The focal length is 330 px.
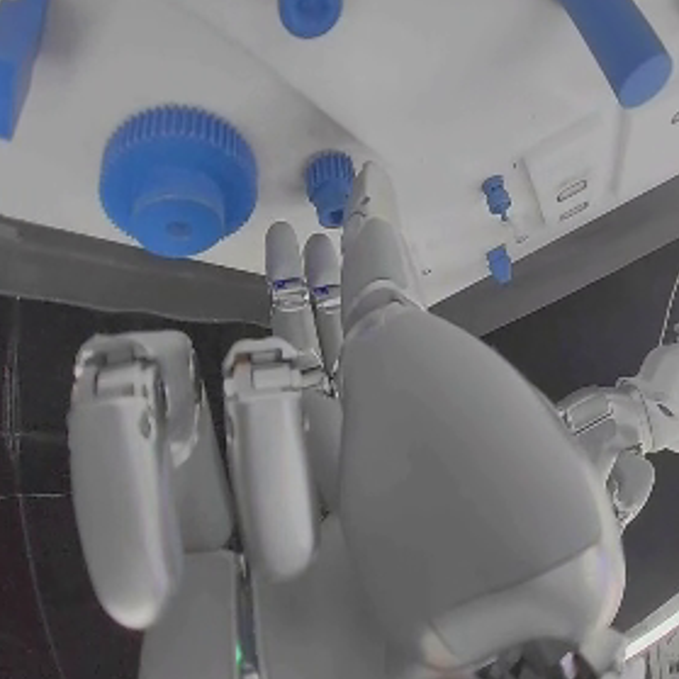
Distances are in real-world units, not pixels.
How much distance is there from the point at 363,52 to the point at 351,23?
1.1cm

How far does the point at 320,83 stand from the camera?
9.4cm

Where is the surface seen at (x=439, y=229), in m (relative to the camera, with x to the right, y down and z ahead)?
(0.063, -0.057, 0.200)

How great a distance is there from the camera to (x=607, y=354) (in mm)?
719

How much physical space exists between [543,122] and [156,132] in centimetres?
15.7

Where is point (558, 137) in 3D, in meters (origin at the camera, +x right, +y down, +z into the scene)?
(0.106, -0.081, 0.126)

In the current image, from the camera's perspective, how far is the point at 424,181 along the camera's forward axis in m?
0.150

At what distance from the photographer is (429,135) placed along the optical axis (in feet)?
0.401

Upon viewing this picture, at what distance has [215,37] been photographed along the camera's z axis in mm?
78

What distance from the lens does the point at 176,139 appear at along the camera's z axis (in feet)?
0.310

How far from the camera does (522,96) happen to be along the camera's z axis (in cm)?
10.2

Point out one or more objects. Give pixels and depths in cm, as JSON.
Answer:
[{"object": "large blue gear", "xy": [176, 181], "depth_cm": 10.2}, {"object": "small blue gear", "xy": [332, 174], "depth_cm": 12.4}]

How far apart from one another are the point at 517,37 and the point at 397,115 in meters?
0.049

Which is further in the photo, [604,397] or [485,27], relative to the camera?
[604,397]

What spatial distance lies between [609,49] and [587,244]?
1.217 ft

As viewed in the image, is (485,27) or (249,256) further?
(249,256)

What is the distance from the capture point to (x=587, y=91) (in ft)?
0.319

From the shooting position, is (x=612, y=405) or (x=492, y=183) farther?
(x=612, y=405)
